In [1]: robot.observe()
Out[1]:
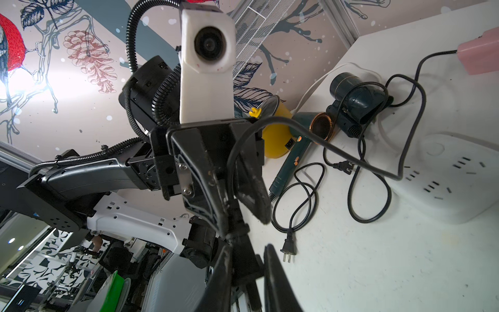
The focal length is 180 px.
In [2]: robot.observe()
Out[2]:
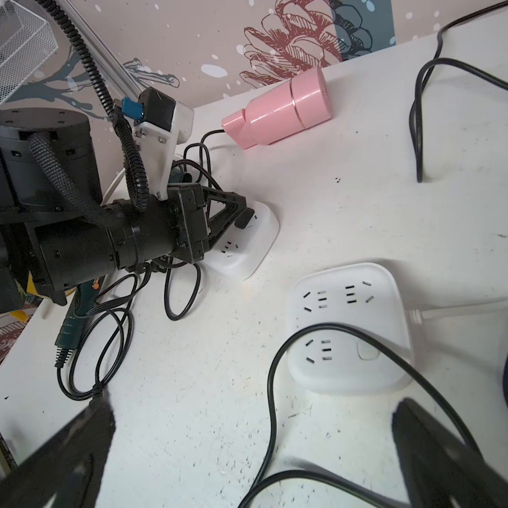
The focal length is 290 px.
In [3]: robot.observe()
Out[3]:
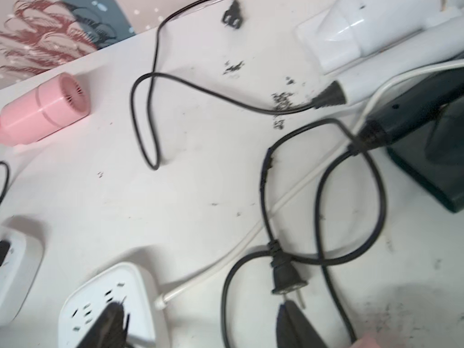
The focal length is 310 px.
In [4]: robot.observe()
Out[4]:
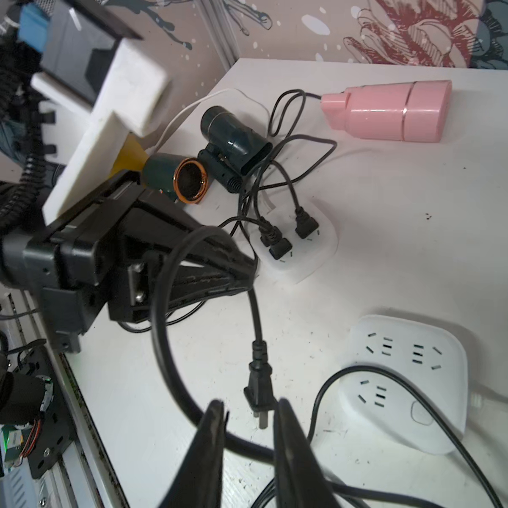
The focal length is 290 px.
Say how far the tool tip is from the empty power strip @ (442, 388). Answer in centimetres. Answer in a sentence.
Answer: The empty power strip @ (442, 388) is 22.2 centimeters away.
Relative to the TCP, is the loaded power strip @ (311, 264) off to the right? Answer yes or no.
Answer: Yes
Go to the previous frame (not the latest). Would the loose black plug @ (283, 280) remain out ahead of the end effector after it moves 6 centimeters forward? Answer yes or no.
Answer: Yes
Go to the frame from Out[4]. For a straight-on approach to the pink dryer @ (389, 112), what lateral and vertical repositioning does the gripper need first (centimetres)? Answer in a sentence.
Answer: That's 18.0 centimeters to the right and 7.2 centimeters up.
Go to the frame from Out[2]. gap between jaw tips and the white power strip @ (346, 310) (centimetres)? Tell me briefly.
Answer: Roughly 16.4 centimeters.
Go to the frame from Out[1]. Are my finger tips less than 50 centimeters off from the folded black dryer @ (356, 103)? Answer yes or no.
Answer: Yes
